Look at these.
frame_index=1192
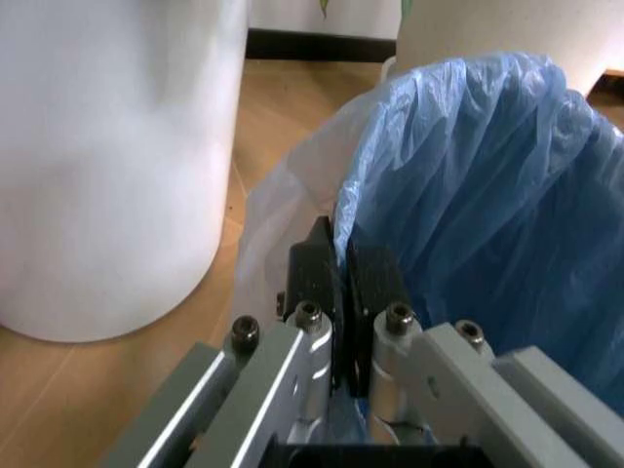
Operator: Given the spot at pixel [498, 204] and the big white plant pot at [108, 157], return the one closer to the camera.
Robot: Looks like the spot at pixel [498, 204].
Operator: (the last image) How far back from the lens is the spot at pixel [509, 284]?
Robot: The spot at pixel [509, 284] sits about 23.2 cm away.
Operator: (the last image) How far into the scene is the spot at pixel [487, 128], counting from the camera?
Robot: About 18.4 cm.
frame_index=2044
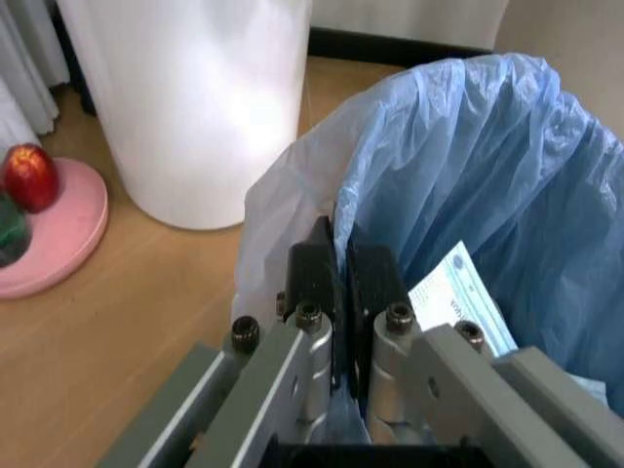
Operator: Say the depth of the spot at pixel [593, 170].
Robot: The spot at pixel [593, 170] sits about 19.2 cm away.
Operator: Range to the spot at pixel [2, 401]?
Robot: Around 38.0 cm.
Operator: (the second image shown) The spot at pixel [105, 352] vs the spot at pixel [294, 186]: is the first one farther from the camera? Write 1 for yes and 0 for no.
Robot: 1
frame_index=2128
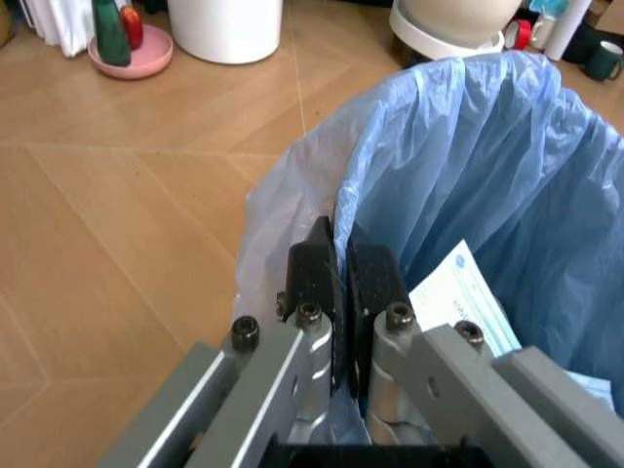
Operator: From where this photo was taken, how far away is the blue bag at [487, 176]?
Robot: It's about 21.0 cm away.
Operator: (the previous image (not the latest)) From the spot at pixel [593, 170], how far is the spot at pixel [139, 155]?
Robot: 51.1 cm
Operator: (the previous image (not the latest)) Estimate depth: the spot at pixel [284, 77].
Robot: I'd estimate 45.9 cm.
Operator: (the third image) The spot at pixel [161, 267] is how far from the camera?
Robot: It's roughly 54.3 cm from the lens.
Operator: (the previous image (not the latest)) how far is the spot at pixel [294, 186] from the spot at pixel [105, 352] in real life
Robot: Around 39.7 cm.
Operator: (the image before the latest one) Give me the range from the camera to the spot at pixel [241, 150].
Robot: Close to 47.3 cm.
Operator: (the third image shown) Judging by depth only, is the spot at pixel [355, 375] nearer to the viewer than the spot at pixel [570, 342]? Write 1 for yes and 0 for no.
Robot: 1
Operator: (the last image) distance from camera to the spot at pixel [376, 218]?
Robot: The depth is 20.5 cm.
